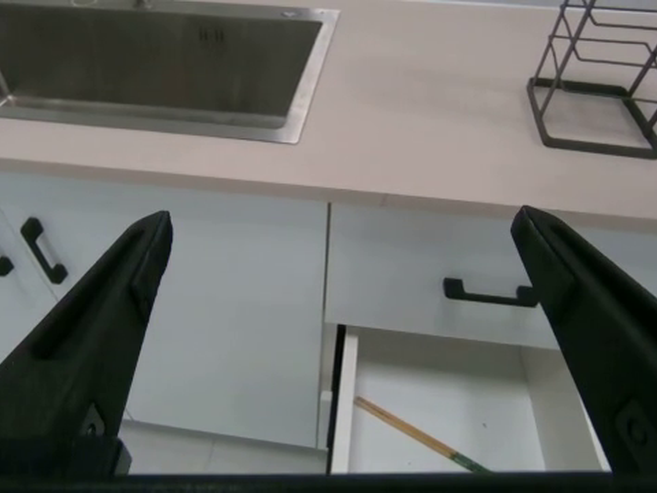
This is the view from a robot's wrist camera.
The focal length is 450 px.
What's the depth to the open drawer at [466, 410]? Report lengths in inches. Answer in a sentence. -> The open drawer at [466, 410] has a depth from the camera of 28.3 in.
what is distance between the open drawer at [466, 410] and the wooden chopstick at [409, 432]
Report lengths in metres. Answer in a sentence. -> The 3D distance between the open drawer at [466, 410] and the wooden chopstick at [409, 432] comes to 0.102 m.
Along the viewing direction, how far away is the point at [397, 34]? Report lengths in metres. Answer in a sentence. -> Looking through the camera, the point at [397, 34] is about 0.749 m away.
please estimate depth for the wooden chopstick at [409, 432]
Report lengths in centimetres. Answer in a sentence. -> Seen from the camera, the wooden chopstick at [409, 432] lies at a depth of 68.8 cm.
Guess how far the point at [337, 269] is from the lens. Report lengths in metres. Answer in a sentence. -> From where the picture was taken, the point at [337, 269] is about 0.529 m away.
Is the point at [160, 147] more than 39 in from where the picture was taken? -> nope
